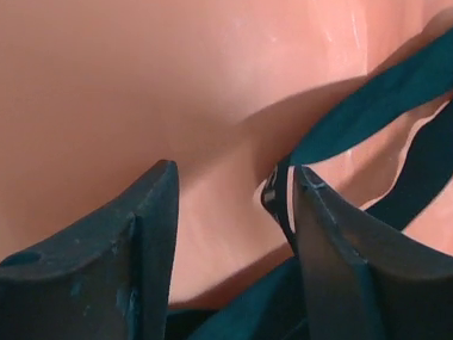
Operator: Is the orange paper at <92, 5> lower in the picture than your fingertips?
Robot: No
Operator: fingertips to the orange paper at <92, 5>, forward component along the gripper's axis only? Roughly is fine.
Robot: 0.05m
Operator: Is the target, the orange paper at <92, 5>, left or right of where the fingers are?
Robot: Left
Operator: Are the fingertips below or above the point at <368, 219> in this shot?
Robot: Above
